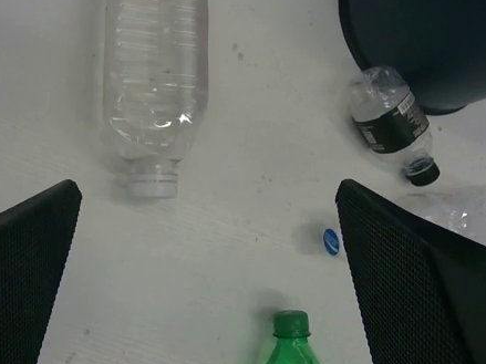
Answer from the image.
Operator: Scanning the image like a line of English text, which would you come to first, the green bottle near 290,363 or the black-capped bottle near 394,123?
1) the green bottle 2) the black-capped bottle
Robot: 1
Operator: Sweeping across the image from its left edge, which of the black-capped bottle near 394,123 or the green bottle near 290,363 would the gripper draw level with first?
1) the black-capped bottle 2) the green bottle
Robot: 2
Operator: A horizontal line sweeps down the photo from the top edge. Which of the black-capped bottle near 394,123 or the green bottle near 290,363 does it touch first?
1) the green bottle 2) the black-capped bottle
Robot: 2
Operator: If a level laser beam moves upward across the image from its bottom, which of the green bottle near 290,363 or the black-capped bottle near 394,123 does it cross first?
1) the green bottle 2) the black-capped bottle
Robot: 1
